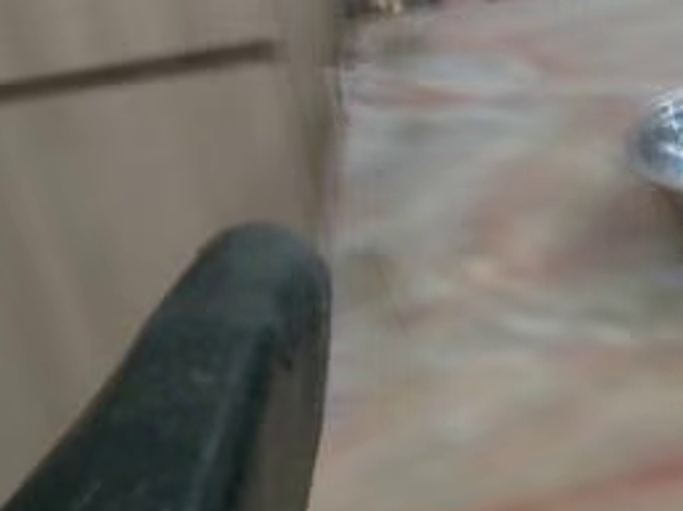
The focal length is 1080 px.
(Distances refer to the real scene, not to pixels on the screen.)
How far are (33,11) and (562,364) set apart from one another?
28.93 inches

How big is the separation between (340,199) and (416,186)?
42 millimetres

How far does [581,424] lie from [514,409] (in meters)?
0.026

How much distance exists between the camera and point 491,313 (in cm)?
44.0

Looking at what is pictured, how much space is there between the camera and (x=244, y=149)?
103.6cm

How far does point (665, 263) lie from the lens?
444 millimetres

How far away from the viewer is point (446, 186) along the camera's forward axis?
0.573 m

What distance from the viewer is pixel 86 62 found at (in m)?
1.003

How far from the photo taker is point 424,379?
40.5 centimetres

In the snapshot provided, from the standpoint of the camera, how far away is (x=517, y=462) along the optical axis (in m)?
0.348

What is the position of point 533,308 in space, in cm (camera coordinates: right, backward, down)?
(7.9, -43.5, 2.2)

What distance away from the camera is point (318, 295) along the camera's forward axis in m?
0.098

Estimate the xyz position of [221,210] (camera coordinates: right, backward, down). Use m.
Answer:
(-0.114, -1.067, -0.044)

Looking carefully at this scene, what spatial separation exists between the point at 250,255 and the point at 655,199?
0.441 m

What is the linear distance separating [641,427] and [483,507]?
62mm

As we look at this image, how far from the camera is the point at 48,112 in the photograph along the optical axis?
1028 millimetres

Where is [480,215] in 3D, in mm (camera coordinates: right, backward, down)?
(70, -530, -19)

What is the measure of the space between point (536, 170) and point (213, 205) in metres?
0.545
